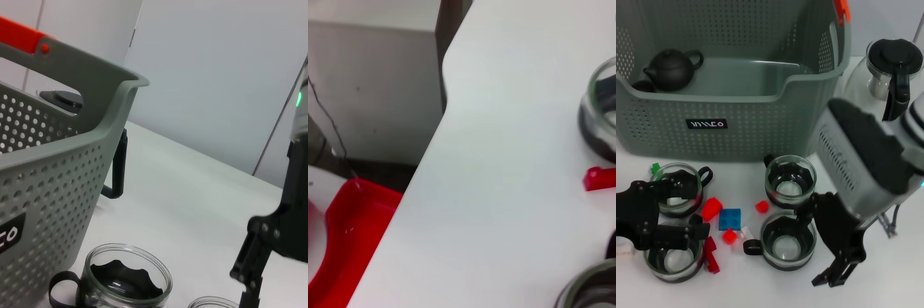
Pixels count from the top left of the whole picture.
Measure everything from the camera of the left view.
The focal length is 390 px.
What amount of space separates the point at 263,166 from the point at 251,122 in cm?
10.9

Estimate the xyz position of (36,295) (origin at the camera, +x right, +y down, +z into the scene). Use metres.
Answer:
(-0.089, 0.107, 0.300)

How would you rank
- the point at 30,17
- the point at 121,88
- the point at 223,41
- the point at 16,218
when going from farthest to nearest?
the point at 223,41
the point at 30,17
the point at 121,88
the point at 16,218

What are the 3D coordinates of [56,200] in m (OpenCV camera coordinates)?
(-0.065, 0.031, 0.263)

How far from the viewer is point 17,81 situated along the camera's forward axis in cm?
60.5

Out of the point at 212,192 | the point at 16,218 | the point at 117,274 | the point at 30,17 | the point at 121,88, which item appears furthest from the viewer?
the point at 212,192

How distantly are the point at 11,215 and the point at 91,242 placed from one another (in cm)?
22.5

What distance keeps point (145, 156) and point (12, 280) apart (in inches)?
20.82

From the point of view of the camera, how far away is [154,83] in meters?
0.96

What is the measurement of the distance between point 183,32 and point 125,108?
66.6 centimetres

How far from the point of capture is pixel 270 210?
0.72m

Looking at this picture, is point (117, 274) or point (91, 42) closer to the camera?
point (117, 274)

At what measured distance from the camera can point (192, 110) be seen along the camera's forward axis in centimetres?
94.8

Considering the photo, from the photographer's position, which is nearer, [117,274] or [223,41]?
[117,274]

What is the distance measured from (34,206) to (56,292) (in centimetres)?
14.0

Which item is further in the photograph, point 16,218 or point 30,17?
point 30,17

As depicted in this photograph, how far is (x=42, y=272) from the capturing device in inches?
11.58

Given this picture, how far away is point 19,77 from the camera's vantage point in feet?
1.99

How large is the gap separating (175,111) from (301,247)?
707 mm

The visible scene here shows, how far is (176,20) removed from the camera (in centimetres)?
90.7

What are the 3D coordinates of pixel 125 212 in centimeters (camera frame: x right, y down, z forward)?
(-3.8, 7.8, 52.7)

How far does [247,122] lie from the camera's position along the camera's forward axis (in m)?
0.92

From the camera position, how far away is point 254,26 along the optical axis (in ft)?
2.83
